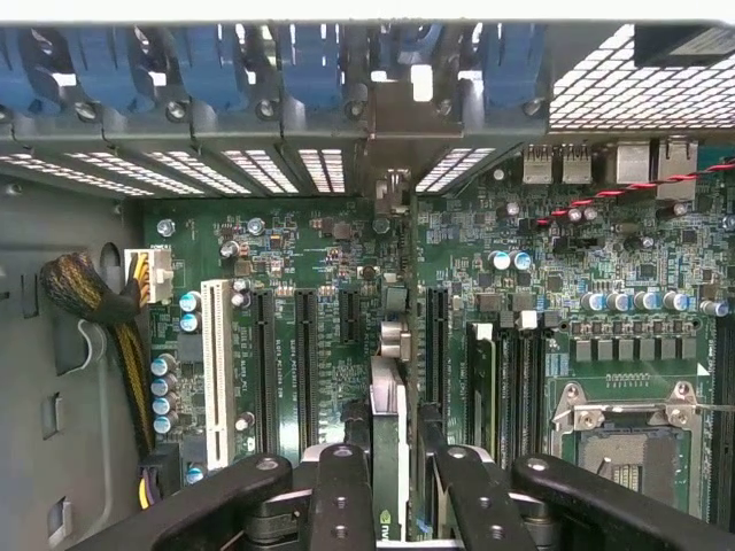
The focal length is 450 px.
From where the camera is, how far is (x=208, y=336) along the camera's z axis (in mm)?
201

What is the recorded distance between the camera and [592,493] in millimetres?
89

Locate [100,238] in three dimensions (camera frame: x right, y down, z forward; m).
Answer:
(-0.110, -0.018, 0.185)

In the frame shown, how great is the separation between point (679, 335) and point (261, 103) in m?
0.222

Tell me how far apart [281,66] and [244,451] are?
182 millimetres

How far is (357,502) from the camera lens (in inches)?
3.29

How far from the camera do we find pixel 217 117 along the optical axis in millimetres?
102

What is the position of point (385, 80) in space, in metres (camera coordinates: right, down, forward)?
(0.004, -0.046, 0.103)

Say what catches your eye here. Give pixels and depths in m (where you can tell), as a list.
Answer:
- motherboard (309, 248): 0.211 m
- CPU socket (625, 432): 0.218 m
- gpu (389, 396)
- metal bracket (396, 189)

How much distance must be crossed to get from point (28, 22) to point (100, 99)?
0.033 metres

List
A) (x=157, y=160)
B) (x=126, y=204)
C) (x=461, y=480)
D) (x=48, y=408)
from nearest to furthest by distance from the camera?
(x=461, y=480) < (x=157, y=160) < (x=48, y=408) < (x=126, y=204)

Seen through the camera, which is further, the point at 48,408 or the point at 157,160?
the point at 48,408

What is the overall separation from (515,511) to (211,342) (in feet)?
0.507

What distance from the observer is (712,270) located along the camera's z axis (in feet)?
0.714

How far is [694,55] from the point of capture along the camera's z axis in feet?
0.272

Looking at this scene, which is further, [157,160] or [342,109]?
[157,160]

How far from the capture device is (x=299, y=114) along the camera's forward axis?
0.335ft

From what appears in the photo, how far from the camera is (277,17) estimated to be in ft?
0.203
